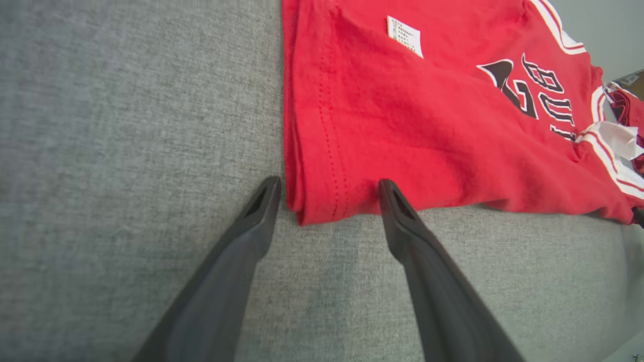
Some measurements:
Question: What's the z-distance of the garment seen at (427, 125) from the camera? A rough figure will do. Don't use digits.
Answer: twelve centimetres

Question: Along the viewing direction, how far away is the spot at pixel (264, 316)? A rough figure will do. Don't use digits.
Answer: nine centimetres

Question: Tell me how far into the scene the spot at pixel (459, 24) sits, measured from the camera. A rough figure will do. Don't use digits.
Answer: seventeen centimetres

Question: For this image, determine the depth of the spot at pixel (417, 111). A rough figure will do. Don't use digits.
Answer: twelve centimetres

